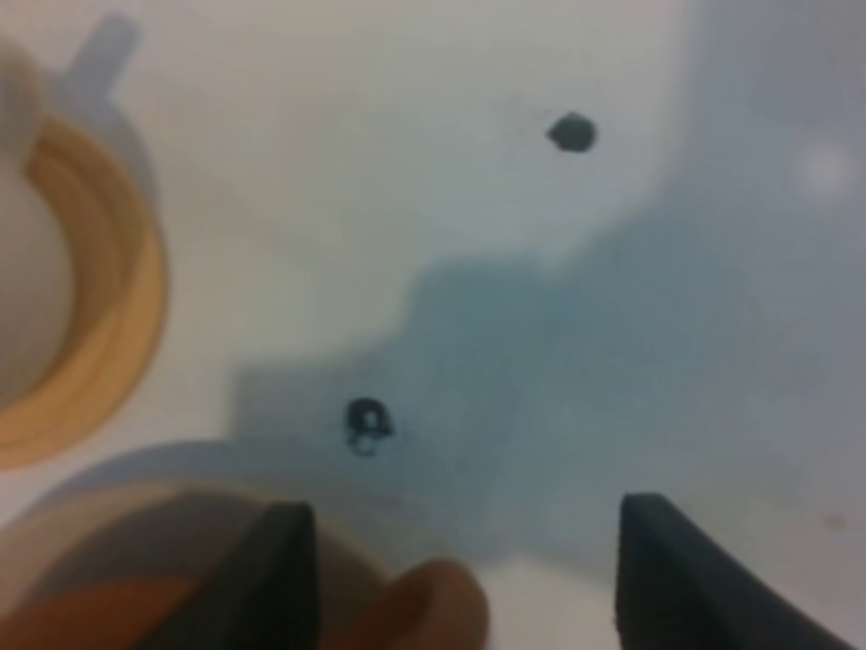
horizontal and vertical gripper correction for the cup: Left 0.068 m and up 0.027 m.
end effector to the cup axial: 0.035 m.
